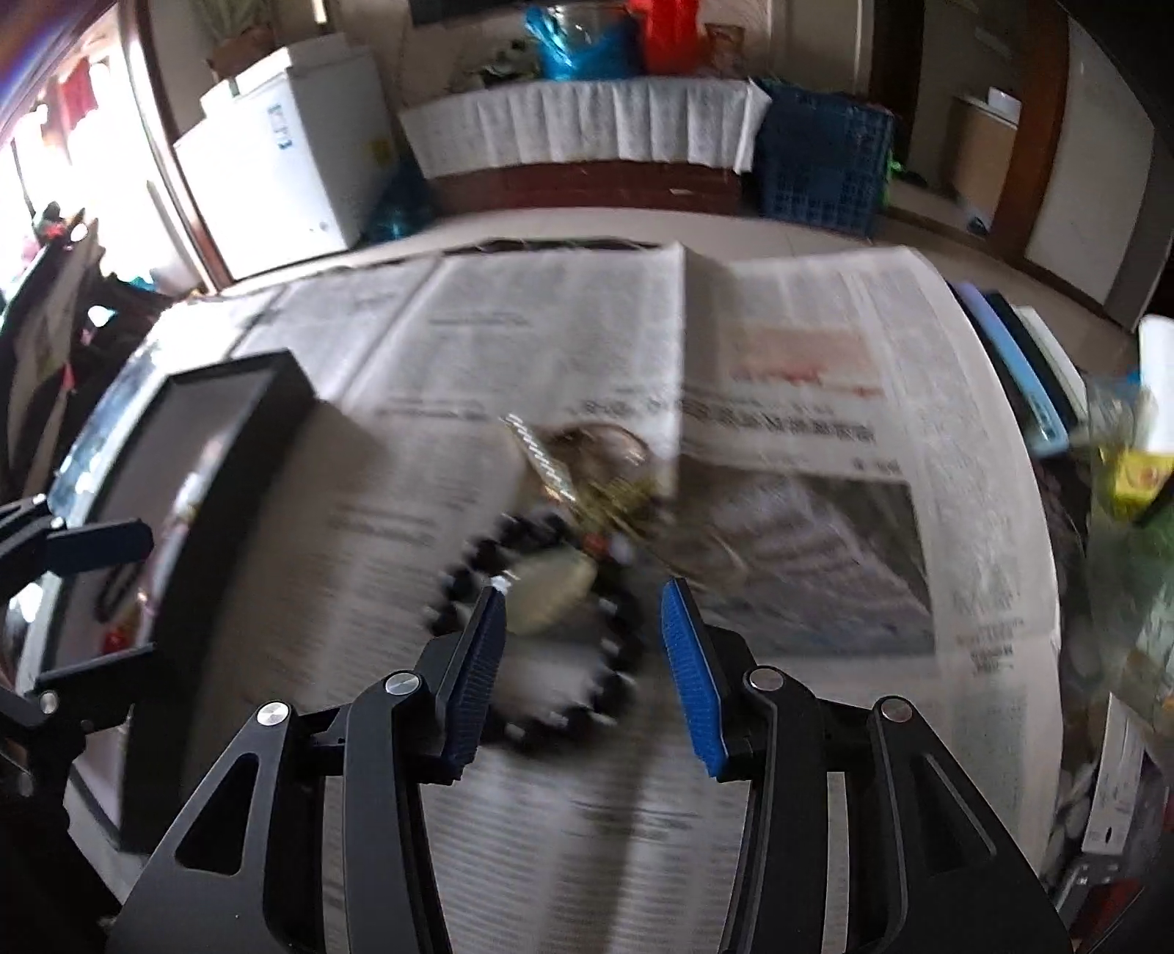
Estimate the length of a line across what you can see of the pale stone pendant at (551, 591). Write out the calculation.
Physical span ≈ 2.5 cm
Endpoints: (539, 553), (561, 620)
Span in pixels = √((561 - 539)² + (620 - 553)²) = 71 px
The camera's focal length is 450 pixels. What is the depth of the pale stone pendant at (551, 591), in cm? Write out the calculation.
Distance = focal length · physical span / span in pixels = 450 · 2.5 / 71 = 15.8 cm
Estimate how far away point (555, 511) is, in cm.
18.3
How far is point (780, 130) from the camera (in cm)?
98.9
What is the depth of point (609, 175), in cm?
123.9
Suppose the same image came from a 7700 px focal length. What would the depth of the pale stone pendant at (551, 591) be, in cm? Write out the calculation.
Distance = focal length · physical span / span in pixels = 7700 · 2.5 / 71 = 271.1 cm
